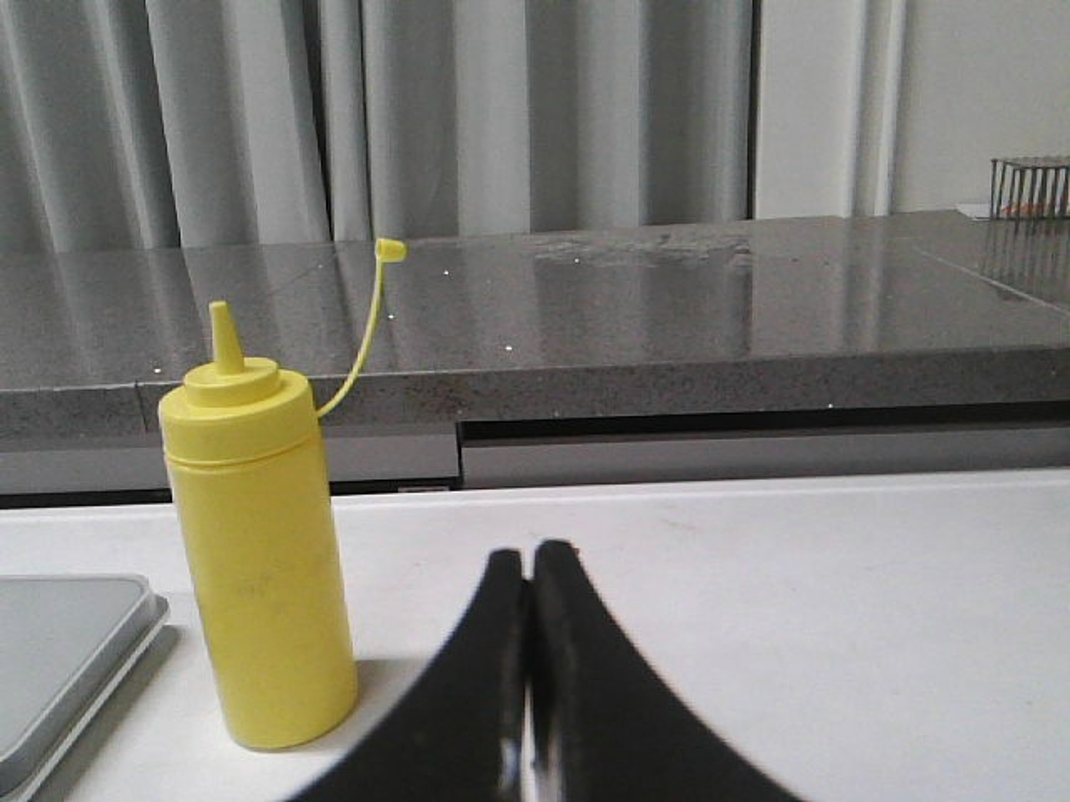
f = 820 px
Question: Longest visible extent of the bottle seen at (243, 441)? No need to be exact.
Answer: approx. 202 millimetres

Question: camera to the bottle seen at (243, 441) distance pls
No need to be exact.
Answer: approx. 328 millimetres

